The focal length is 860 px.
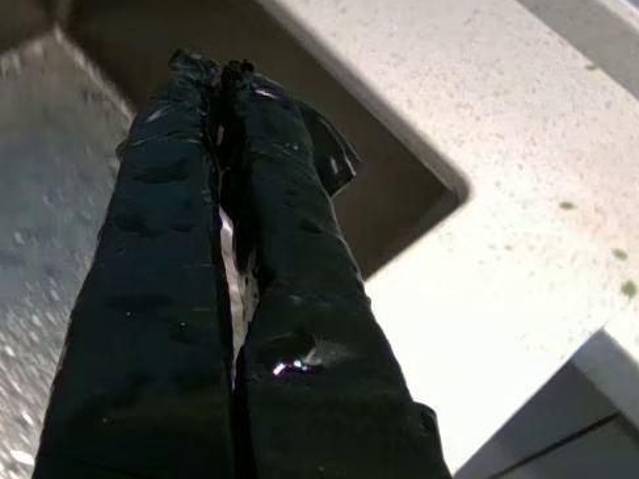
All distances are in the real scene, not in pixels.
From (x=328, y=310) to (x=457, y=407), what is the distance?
0.390 metres

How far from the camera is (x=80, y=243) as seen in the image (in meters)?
0.672

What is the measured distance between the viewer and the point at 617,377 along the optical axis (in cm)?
53.8

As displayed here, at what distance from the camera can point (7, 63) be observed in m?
0.725

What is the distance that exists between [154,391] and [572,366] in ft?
1.674

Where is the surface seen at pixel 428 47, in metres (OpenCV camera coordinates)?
(0.072, -0.131, 0.598)

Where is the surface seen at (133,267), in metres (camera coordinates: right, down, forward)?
(-0.021, 0.003, 0.094)

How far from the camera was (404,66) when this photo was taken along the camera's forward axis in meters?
0.583

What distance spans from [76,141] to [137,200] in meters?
0.641

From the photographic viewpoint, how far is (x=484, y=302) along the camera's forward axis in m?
0.508

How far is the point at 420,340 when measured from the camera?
48.2 centimetres

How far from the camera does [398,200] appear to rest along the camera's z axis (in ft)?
1.935

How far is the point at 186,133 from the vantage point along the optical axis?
0.119 m

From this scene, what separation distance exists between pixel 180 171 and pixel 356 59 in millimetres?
477

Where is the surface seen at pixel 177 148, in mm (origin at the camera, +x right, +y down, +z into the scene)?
(-19, -12, 116)

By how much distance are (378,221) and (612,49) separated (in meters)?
0.197

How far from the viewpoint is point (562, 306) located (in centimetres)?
52.3
